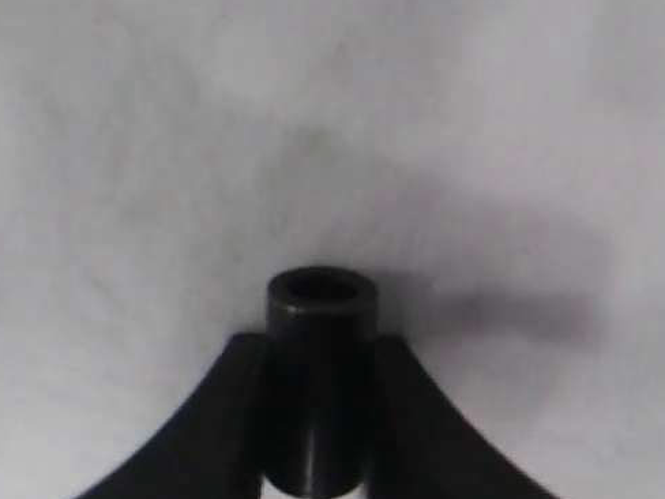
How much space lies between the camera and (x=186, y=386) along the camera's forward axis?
12.0 cm

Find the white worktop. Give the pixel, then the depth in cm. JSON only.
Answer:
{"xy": [76, 109], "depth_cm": 10.2}

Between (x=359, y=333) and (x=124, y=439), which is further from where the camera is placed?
(x=124, y=439)

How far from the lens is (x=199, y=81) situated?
0.10 metres

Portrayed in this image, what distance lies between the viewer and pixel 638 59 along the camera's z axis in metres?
0.10

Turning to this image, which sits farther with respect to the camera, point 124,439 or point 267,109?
point 124,439

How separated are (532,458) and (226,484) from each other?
0.07m

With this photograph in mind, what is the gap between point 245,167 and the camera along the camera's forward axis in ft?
0.34

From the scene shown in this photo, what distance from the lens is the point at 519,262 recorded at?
111 millimetres

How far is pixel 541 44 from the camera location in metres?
0.10

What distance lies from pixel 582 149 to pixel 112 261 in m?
0.08

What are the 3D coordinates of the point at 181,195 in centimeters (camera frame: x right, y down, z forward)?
(-2.4, -0.9, 10.7)

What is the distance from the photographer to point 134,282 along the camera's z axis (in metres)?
0.11

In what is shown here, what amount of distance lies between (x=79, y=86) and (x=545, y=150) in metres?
0.07

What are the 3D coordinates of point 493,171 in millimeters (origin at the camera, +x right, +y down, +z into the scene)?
(25, -12, 105)

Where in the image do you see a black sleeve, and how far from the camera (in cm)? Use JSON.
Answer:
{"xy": [319, 431], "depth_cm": 10.7}

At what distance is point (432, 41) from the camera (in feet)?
0.32

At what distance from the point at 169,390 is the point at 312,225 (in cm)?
4.0
